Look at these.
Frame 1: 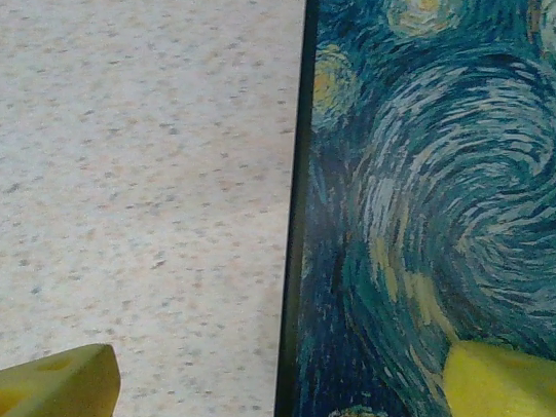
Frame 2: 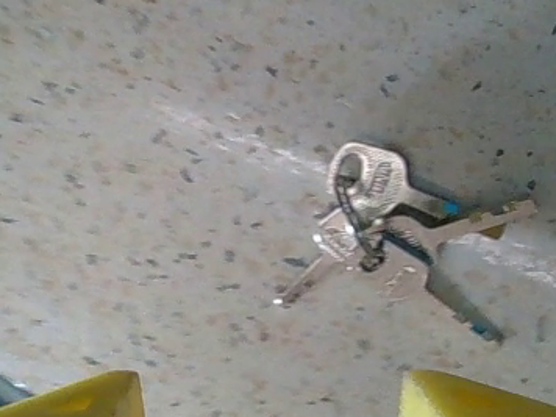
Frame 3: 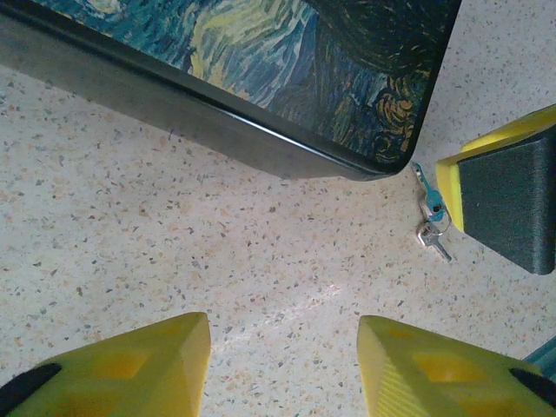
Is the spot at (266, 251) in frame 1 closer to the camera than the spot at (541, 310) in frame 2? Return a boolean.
false
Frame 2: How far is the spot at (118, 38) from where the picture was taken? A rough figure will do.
14 centimeters
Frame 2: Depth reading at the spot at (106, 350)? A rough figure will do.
19 centimeters
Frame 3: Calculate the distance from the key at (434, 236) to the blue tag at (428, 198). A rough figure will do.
3 centimeters
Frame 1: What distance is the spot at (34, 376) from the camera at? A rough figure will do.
7 centimeters
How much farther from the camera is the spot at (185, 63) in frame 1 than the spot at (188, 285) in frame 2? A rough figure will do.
5 centimeters
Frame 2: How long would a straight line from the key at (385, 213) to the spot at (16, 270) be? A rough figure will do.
12 centimeters
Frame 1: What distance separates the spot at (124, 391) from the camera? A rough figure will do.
20 centimeters
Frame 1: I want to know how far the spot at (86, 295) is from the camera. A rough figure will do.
21 centimeters
